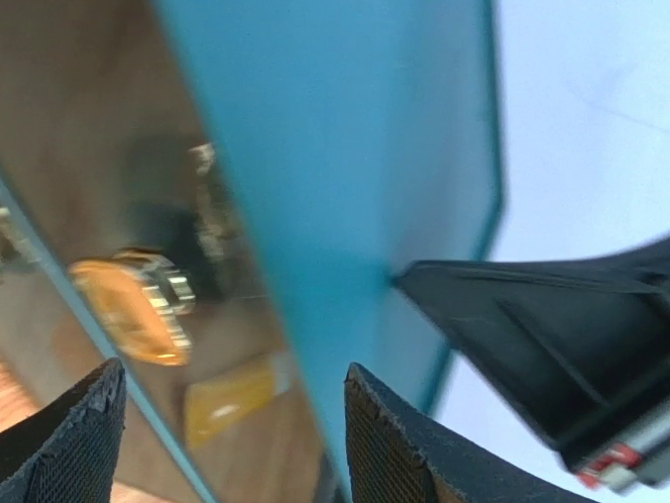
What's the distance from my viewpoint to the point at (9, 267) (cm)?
I'd say 21.3 centimetres.
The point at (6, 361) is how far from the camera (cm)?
It's 26.5 centimetres away.
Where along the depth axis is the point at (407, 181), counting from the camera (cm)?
25.3 centimetres, roughly.
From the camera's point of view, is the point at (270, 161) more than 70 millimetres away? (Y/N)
Y.
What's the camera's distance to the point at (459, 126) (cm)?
Roughly 30.7 centimetres from the viewpoint.
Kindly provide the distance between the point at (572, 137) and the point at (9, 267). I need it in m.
0.476 metres or so.
